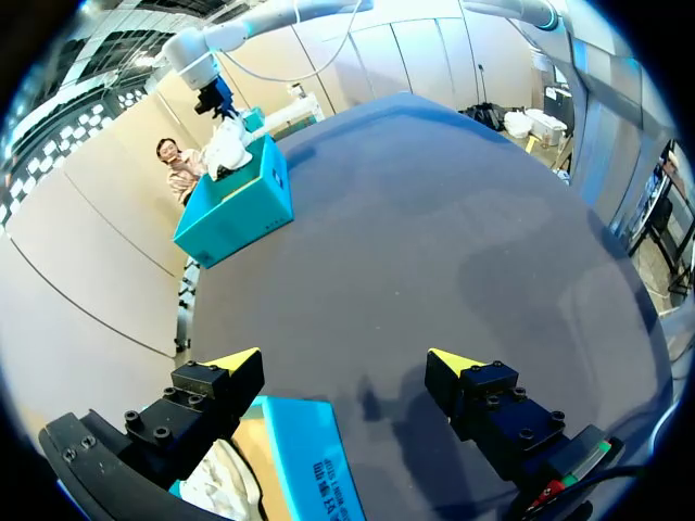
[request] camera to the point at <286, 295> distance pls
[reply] 421mm
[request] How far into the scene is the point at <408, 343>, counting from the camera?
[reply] 299mm
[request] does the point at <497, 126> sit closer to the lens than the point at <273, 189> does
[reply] no
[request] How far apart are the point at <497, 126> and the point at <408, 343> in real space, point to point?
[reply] 2460mm
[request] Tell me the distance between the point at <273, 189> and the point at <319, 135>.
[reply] 491mm
